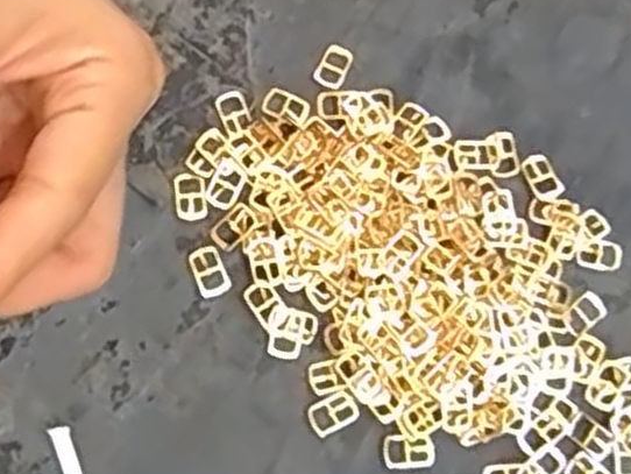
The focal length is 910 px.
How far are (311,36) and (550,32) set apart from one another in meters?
0.098

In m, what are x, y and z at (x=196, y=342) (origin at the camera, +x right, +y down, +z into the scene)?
(-0.044, 0.039, 0.339)

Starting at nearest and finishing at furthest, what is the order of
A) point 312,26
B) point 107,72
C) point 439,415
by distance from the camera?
1. point 107,72
2. point 439,415
3. point 312,26

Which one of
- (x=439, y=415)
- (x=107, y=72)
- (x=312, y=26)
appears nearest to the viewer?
(x=107, y=72)

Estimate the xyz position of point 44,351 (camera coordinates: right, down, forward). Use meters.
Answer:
(-0.099, 0.042, 0.333)

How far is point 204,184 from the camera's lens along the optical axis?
34.8cm

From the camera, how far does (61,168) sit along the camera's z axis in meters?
0.193

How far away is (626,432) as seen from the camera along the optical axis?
0.341 metres

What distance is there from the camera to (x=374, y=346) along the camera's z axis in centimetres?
33.8

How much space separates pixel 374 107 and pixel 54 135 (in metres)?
0.184

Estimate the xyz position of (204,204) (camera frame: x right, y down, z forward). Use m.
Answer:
(-0.042, -0.012, 0.347)

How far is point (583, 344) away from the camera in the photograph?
0.346 metres

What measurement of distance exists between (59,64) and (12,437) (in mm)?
172

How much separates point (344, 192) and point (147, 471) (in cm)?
12.4

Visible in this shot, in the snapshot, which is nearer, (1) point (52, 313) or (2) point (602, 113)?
(1) point (52, 313)

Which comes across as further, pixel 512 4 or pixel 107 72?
pixel 512 4

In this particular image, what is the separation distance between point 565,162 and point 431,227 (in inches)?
2.46

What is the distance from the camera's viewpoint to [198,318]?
1.116 ft

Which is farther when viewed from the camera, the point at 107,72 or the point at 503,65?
the point at 503,65

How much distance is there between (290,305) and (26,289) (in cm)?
14.9

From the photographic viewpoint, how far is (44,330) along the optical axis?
0.335m

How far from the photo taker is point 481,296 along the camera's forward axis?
343mm

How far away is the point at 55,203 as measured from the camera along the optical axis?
0.622ft
